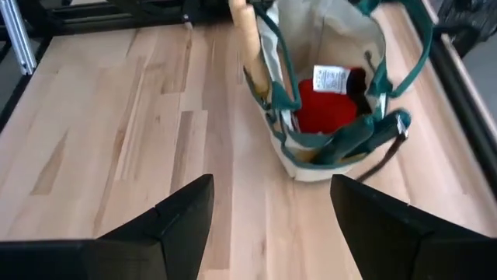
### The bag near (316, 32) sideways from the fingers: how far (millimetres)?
70 mm right to line up with the bag near (316, 32).

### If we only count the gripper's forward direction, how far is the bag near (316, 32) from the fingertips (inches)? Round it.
10 in ahead.

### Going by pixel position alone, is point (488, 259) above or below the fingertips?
In the picture, point (488, 259) is below the fingertips.

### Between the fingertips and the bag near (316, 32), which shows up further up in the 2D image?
The bag near (316, 32) is further up in the 2D image.

